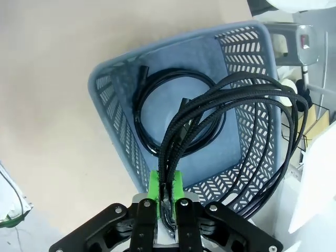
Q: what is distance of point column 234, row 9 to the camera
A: From the viewpoint of this photo, point column 234, row 9 is 28.8 cm away.
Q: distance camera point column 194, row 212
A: Point column 194, row 212 has a depth from the camera of 9.7 cm.
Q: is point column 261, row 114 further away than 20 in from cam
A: no
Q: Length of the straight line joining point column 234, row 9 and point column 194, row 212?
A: The Euclidean distance from point column 234, row 9 to point column 194, row 212 measures 34.9 cm.
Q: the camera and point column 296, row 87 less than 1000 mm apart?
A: no
